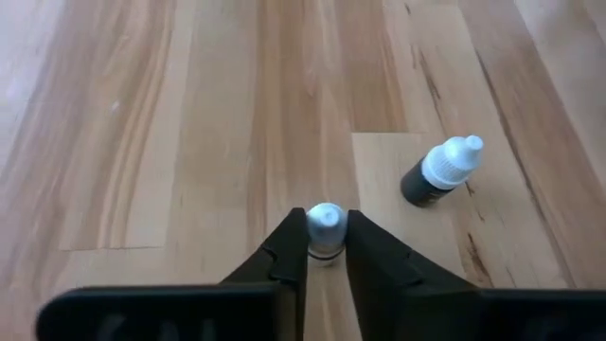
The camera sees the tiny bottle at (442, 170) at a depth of 12 centimeters.
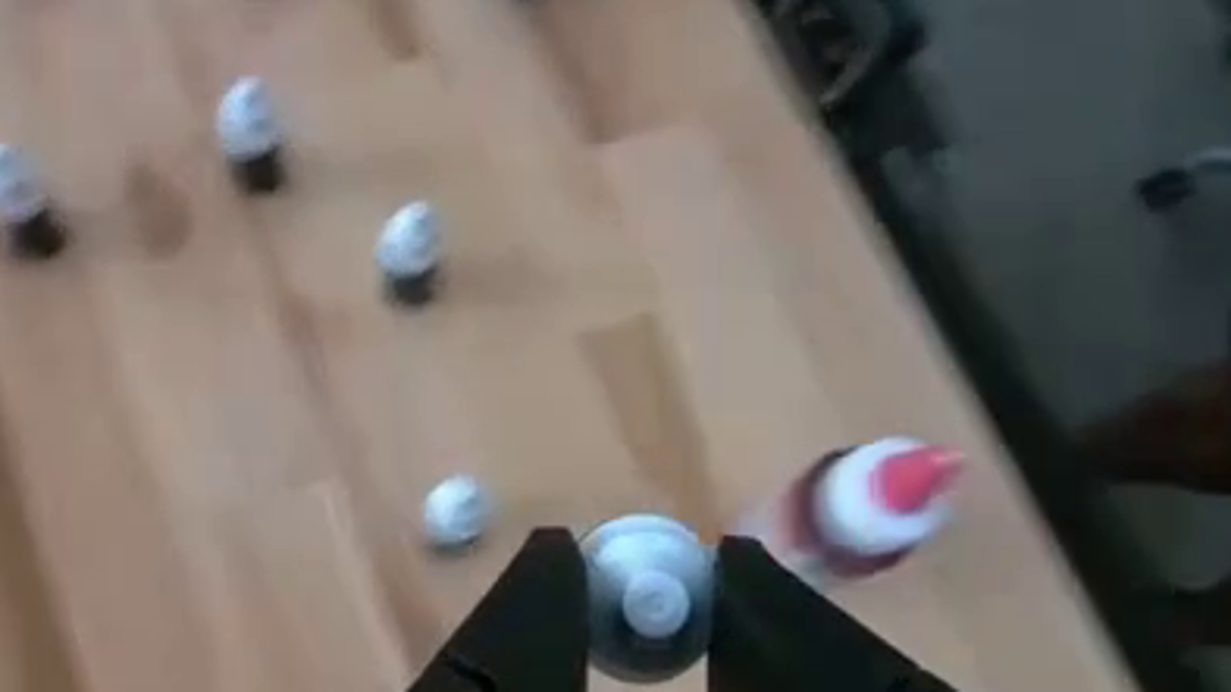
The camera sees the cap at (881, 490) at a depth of 25 centimeters.
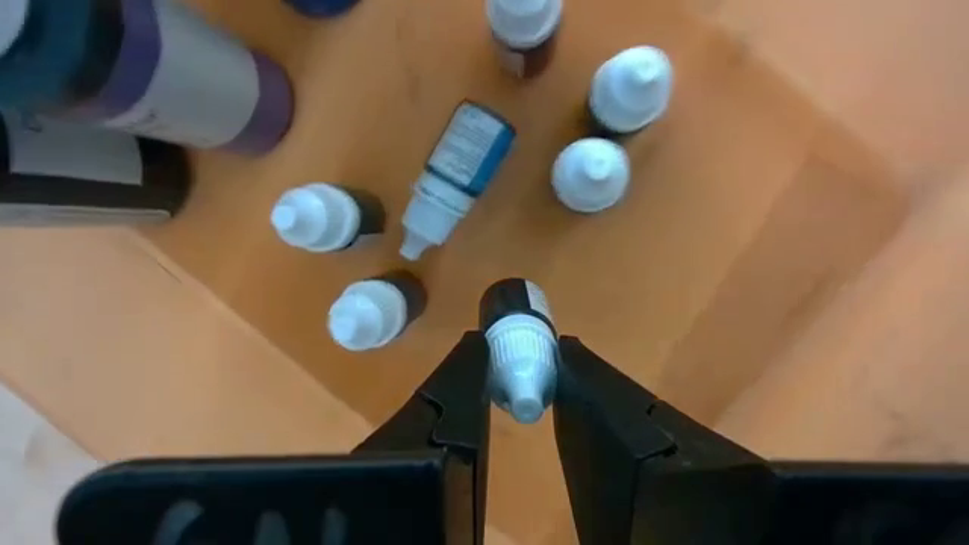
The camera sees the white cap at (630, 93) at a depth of 11 centimeters.
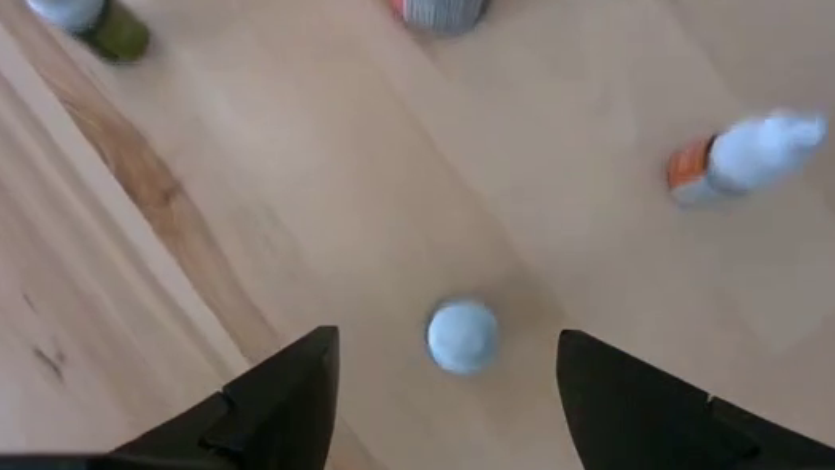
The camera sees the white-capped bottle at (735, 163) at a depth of 13 centimeters.
